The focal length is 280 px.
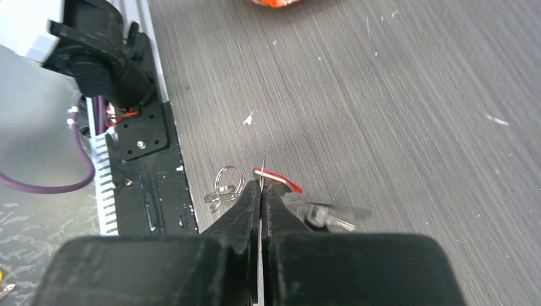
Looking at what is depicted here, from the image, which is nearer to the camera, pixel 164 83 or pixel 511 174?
pixel 511 174

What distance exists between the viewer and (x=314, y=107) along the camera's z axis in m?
0.354

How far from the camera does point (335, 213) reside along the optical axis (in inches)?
12.44

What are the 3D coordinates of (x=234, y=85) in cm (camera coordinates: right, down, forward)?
(-4.5, -9.9, 38.3)

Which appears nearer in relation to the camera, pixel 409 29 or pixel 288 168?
pixel 288 168

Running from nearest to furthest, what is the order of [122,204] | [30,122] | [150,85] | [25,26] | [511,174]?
[25,26], [511,174], [122,204], [150,85], [30,122]

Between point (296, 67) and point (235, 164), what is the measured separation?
0.154m

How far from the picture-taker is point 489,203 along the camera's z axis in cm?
29.3

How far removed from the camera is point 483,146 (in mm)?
309

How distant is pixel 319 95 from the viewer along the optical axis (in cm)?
35.8

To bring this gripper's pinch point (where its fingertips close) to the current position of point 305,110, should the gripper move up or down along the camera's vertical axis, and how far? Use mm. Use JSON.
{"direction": "up", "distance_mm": 77}

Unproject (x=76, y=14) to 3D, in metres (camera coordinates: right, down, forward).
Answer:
(-0.188, -0.139, 0.268)

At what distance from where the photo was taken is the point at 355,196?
1.041 ft

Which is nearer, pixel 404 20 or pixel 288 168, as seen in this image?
pixel 288 168

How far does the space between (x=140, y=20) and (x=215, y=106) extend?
0.212 m

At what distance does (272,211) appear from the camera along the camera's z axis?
0.100 m

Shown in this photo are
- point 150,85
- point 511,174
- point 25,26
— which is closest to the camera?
point 25,26

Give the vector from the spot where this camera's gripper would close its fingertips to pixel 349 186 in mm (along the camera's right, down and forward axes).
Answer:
(99, 17, 172)

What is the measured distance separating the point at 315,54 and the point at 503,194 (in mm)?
272

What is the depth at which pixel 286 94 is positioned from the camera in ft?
1.201

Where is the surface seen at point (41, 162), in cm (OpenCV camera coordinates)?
(-33.1, 0.9, 40.0)

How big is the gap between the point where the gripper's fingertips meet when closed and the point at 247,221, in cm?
5.9

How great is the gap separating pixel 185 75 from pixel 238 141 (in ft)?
0.441

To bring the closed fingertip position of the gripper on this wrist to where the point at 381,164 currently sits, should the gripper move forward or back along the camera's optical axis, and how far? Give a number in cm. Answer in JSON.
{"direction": "forward", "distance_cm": 17.3}

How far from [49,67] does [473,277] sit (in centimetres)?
48.0

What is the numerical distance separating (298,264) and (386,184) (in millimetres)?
313

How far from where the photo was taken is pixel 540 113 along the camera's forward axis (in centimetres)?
30.9
